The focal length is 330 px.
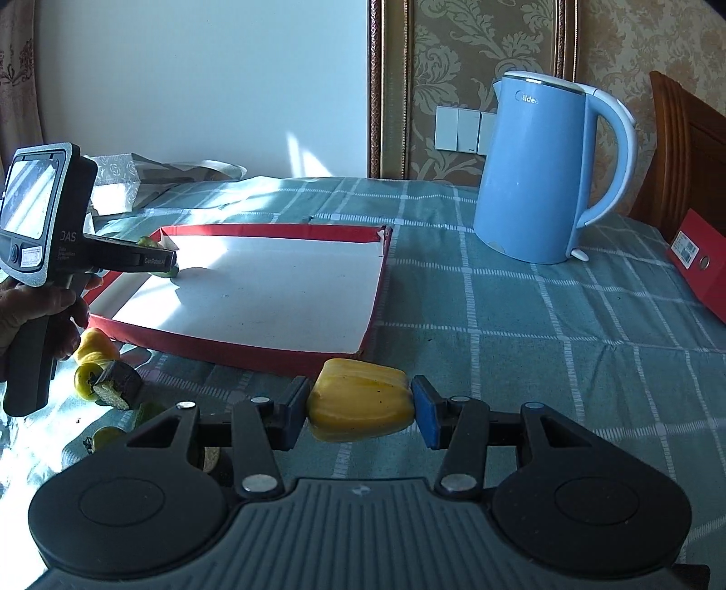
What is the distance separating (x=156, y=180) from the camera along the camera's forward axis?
0.574m

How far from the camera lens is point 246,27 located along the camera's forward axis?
552 millimetres

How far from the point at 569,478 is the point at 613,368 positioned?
27.5 centimetres

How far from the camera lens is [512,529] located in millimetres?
42

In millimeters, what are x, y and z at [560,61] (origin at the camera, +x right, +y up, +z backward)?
(387, 464, -442)

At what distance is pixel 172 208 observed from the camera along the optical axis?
0.533 m

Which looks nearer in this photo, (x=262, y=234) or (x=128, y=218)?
(x=262, y=234)

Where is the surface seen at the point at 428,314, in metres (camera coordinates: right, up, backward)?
(0.064, -0.011, -0.314)

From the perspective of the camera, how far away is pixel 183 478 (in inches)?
2.07

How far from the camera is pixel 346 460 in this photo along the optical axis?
0.203 m

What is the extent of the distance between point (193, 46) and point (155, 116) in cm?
23.1

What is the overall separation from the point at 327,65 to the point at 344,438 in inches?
28.79

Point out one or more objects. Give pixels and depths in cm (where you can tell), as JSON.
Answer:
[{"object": "yellow fruit", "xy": [360, 401], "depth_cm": 12.1}, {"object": "blue kettle", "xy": [536, 172], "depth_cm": 33.8}, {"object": "red box", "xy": [699, 268]}, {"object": "green fruit", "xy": [147, 242]}]

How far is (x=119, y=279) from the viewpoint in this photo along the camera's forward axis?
0.339m

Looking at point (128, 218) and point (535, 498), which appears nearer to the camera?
point (535, 498)

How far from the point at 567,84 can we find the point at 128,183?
72.3cm

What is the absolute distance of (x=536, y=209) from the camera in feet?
1.172

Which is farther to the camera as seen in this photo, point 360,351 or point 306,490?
point 360,351
